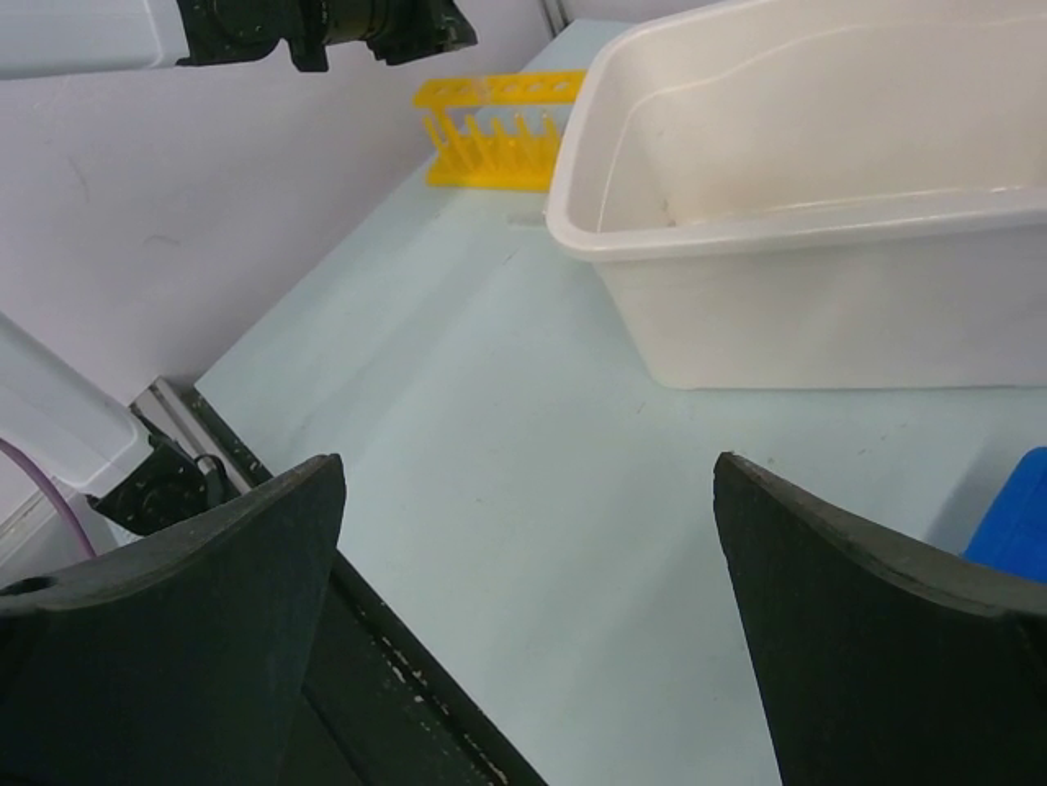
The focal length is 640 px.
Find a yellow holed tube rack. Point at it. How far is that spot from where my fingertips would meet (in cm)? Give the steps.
Where the fingertips would meet: at (525, 470), depth ~ 14.9 cm
Yellow holed tube rack: at (496, 156), depth ~ 72.8 cm
Forward = object depth - fingertip depth = 72.8 - 14.9 = 57.9 cm
Right of the fingertips ~ -3.8 cm
Down from the fingertips ~ -29.2 cm
Straight-line distance = sqrt(forward**2 + right**2 + down**2) = sqrt(57.9**2 + (-3.8)**2 + (-29.2)**2) = 65.0 cm
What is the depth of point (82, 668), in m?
0.064
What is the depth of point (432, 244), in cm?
70.9
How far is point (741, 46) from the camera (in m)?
0.454
